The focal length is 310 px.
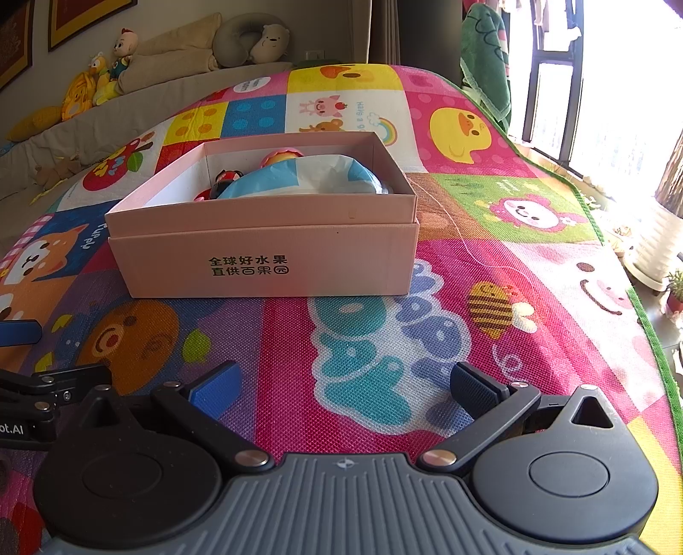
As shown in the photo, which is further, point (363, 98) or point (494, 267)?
point (363, 98)

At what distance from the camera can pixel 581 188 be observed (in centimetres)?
176.4

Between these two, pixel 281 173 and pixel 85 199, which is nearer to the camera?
pixel 281 173

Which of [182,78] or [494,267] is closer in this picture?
[494,267]

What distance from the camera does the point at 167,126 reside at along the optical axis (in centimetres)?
43.1

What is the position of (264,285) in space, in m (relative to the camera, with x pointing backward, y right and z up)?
(-0.195, -0.051, 0.002)

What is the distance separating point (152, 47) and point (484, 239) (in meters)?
1.537

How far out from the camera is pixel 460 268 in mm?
231

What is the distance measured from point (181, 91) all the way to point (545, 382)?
137.9 cm

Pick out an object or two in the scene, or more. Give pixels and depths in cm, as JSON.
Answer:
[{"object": "pink box", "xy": [265, 239], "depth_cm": 17.5}, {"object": "mat", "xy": [470, 265], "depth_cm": 23.6}]

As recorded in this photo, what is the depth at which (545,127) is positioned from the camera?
2263mm

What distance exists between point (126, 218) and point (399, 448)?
0.656 ft

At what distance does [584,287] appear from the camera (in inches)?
8.89

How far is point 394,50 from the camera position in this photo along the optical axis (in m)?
0.705

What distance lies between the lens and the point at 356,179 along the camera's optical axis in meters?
0.182

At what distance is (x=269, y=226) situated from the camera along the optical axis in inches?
6.74

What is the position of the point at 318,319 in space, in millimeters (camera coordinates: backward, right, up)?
(-189, -16, -19)

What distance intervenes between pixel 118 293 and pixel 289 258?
0.152 metres
